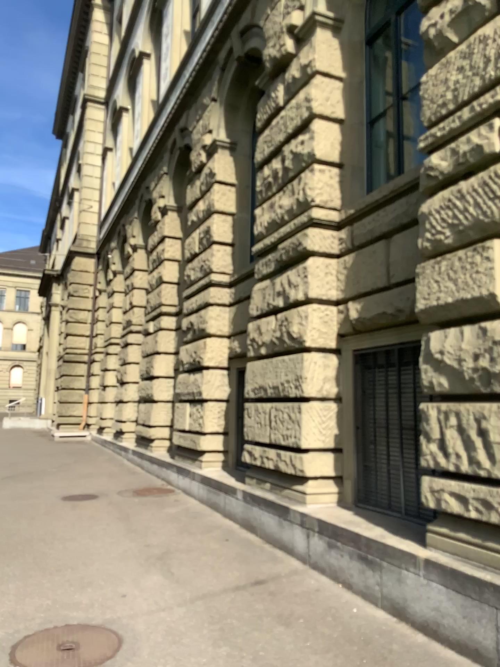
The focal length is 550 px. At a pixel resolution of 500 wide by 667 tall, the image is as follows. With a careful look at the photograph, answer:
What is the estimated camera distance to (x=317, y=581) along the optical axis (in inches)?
175

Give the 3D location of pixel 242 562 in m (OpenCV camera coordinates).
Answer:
(-0.06, 2.03, 4.72)

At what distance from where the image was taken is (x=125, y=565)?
15.2ft

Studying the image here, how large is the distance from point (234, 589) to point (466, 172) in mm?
3509

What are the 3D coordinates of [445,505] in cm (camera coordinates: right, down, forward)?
(130, 119, 364)

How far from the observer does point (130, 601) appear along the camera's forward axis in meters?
3.97

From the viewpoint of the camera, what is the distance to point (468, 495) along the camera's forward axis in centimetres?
348

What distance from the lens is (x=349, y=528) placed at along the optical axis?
170 inches

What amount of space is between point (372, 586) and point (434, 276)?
2300 mm

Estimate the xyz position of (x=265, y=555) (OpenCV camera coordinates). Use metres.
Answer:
(0.15, 2.05, 4.91)

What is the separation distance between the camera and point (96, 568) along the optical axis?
4.56 metres

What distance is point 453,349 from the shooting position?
12.0 ft

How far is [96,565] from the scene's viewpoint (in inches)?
181

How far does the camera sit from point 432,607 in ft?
11.4
